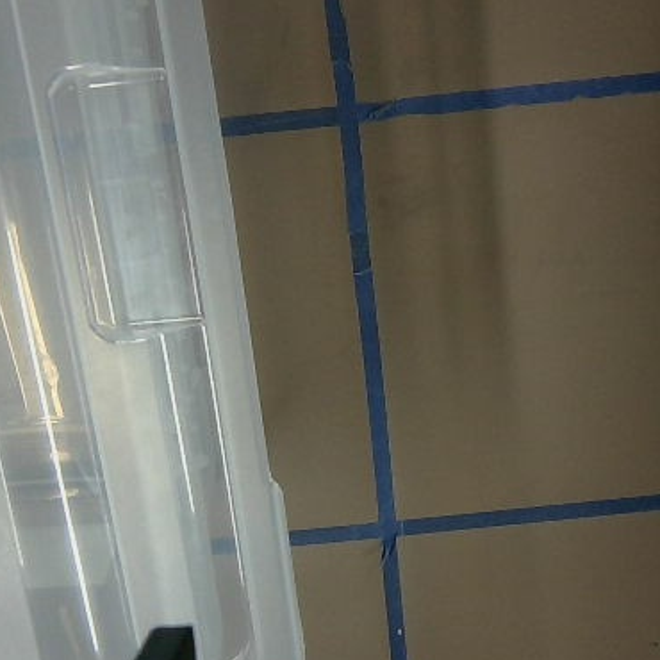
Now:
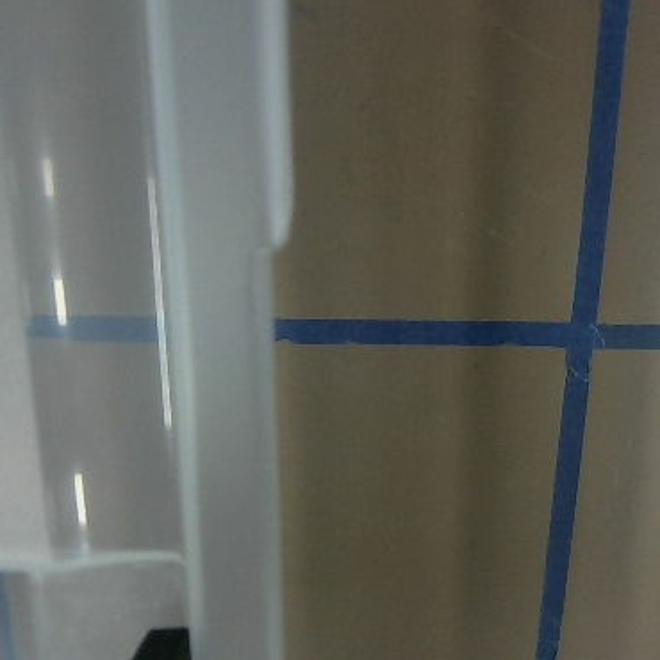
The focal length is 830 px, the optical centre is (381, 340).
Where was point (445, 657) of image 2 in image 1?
out of view
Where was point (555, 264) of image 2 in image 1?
out of view
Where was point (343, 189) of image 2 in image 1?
out of view
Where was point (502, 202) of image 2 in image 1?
out of view
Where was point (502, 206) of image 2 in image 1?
out of view
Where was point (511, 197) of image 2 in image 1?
out of view
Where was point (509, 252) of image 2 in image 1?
out of view
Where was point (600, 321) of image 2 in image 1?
out of view
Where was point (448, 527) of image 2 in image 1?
out of view
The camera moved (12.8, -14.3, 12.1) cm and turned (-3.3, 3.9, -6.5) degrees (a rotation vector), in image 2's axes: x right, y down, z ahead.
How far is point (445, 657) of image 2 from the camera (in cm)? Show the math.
Same point in image 1: out of view, so can't triangulate
Depth by eye ≈ 36.4 cm
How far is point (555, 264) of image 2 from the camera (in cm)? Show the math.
Same point in image 1: out of view, so can't triangulate
Depth by eye ≈ 31.4 cm
